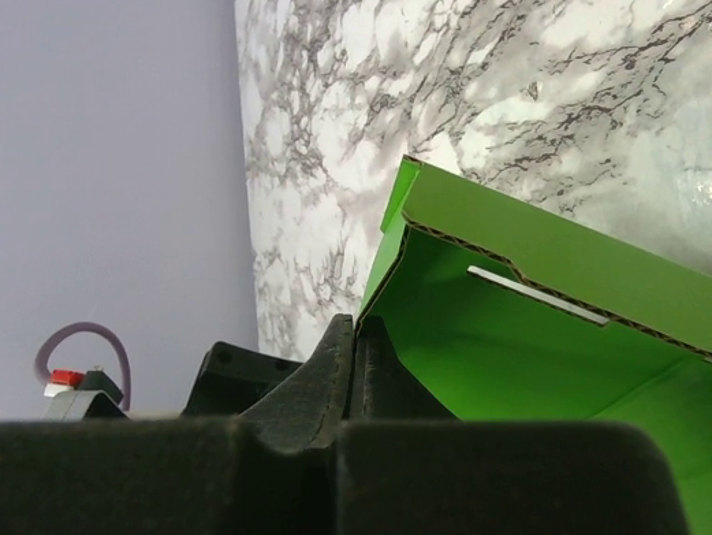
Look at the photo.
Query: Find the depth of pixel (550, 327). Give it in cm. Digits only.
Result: 13.7
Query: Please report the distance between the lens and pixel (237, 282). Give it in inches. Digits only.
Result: 30.7
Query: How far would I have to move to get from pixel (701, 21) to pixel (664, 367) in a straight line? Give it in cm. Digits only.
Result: 8.5
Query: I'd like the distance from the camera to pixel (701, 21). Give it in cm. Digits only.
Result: 12.4
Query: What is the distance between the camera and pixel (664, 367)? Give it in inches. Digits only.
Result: 5.2
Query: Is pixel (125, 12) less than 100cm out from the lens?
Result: Yes
